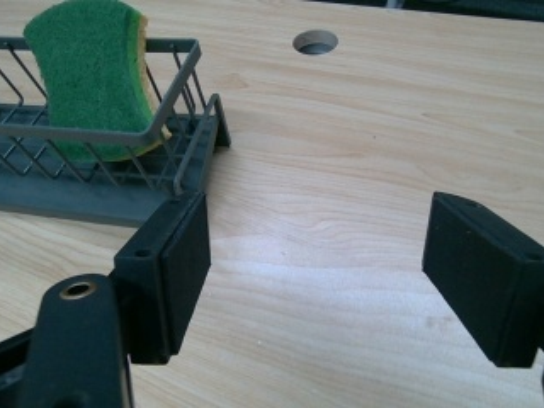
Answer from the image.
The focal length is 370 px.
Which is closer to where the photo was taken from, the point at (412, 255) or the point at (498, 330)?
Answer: Of the point at (412, 255) and the point at (498, 330), the one in front from the camera's view is the point at (498, 330).
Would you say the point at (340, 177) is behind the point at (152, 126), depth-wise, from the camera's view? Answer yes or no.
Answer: yes
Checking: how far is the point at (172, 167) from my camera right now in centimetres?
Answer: The depth of the point at (172, 167) is 26.5 cm.
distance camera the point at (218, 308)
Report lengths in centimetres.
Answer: The z-distance from the camera to the point at (218, 308) is 24.7 cm.
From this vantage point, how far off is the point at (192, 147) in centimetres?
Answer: Relative to the camera, the point at (192, 147) sits at a depth of 24.8 cm.
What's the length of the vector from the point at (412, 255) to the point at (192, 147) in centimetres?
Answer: In the real scene, the point at (412, 255) and the point at (192, 147) are separated by 16.6 cm, point to point.
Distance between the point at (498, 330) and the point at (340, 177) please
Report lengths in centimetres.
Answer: The distance separating the point at (498, 330) and the point at (340, 177) is roughly 23.1 cm.
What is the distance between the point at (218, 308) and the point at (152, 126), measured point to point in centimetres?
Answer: The direct distance between the point at (218, 308) and the point at (152, 126) works out to 12.4 cm.
